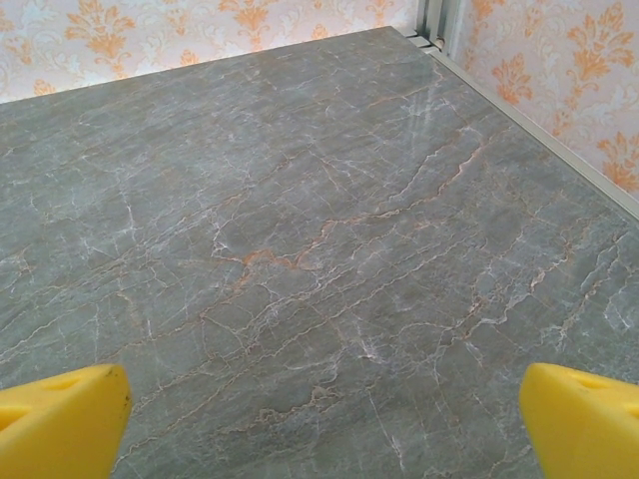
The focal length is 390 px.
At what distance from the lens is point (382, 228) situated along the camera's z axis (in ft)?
0.737

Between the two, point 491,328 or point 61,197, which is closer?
point 491,328

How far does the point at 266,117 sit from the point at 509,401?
253mm

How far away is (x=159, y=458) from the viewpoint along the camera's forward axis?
0.151 metres

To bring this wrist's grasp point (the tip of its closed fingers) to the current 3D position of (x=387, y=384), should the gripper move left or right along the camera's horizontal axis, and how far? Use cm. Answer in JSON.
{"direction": "right", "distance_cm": 2.7}

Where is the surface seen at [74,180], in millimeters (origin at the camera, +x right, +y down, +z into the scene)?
(-174, -39, 270)

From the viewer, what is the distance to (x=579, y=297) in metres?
0.187

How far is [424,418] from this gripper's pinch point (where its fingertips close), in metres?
0.083

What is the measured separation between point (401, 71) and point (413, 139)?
0.105 meters

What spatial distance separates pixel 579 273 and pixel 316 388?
0.473 feet

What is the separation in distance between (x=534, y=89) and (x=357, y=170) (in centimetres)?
22.3

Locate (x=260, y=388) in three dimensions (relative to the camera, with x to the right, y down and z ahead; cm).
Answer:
(-2.7, 6.5, 16.7)

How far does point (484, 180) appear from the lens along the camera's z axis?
0.810 ft

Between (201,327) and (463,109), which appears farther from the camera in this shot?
(463,109)

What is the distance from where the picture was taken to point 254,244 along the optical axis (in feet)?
0.725

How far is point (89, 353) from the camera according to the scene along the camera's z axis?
0.182m

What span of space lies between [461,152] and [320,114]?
11.2cm

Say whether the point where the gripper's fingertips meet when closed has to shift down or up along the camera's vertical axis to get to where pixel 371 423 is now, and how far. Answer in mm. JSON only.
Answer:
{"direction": "down", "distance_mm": 40}

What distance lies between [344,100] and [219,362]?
0.231 meters

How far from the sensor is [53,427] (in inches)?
2.75

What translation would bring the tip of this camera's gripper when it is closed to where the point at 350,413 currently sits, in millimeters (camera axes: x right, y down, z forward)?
(11, 37, 65)

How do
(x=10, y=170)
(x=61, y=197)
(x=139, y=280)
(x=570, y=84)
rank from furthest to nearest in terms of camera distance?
(x=570, y=84) → (x=10, y=170) → (x=61, y=197) → (x=139, y=280)

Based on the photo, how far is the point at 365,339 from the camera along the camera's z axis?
0.588 feet

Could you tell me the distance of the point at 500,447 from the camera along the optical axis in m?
0.147

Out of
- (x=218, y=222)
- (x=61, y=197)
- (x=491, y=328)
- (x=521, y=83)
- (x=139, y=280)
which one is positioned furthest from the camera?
(x=521, y=83)

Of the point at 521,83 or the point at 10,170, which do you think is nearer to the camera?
the point at 10,170

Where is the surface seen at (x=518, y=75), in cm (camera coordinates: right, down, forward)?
(18.9, -15.6, 37.6)
